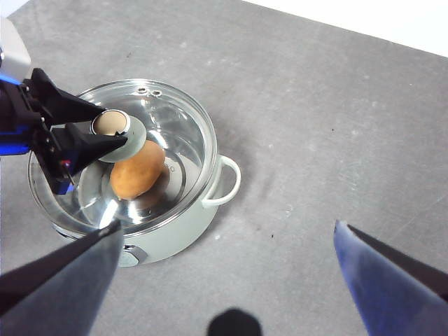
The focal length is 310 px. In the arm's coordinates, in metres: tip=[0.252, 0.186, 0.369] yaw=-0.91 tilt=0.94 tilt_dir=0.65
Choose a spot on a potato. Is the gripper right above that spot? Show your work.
Potato: at (134, 175)
Where the gripper would land: (220, 327)
Gap right in the picture ≈ -0.123 m
Gap up in the picture ≈ 0.171 m
Picture right, in the arm's axes = (cos(yaw), sin(yaw)) = (cos(-0.91), sin(-0.91)) = (0.614, -0.790)
Picture up, in the arm's axes = (-sin(yaw), cos(yaw)) = (0.790, 0.614)
Move = gap right × picture right + gap up × picture up = -0.123 × (0.614, -0.790) + 0.171 × (0.790, 0.614) = (0.060, 0.202) m
Goal = tip + move = (0.252, 0.186) + (0.060, 0.202) = (0.312, 0.388) m
Distance to move = √(0.060² + 0.202²) = 0.211 m
Lined up (within 0.02 m)? 0.211 ≥ 0.02, so no
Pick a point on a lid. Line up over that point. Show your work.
Lid: at (178, 124)
Where the gripper would land: (220, 327)
Gap right in the picture ≈ -0.073 m
Gap up in the picture ≈ 0.257 m
Picture right, in the arm's axes = (cos(yaw), sin(yaw)) = (cos(-0.91), sin(-0.91)) = (0.614, -0.790)
Picture up, in the arm's axes = (-sin(yaw), cos(yaw)) = (0.790, 0.614)
Move = gap right × picture right + gap up × picture up = -0.073 × (0.614, -0.790) + 0.257 × (0.790, 0.614) = (0.158, 0.215) m
Goal = tip + move = (0.252, 0.186) + (0.158, 0.215) = (0.410, 0.401) m
Distance to move = √(0.158² + 0.215²) = 0.267 m
Lined up already (within 0.02 m)? 0.267 ≥ 0.02, so no
